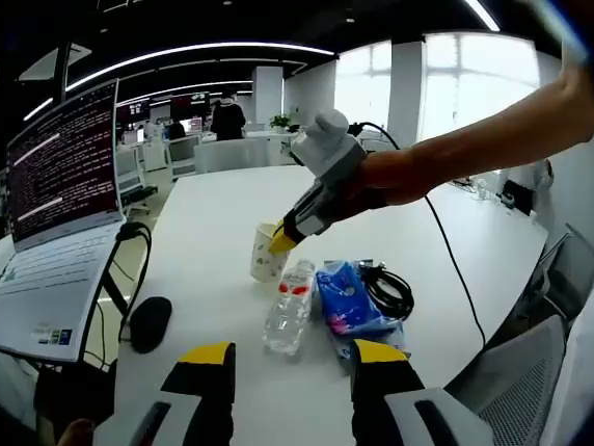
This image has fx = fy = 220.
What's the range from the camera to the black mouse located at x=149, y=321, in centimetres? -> 26.3 centimetres
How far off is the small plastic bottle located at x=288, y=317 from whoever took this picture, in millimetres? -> 277 millimetres
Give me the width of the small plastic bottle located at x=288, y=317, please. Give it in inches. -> 1.8 inches
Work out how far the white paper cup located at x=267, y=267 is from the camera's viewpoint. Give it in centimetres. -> 33.7 centimetres
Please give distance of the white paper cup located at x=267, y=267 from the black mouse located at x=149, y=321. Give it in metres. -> 0.207 metres
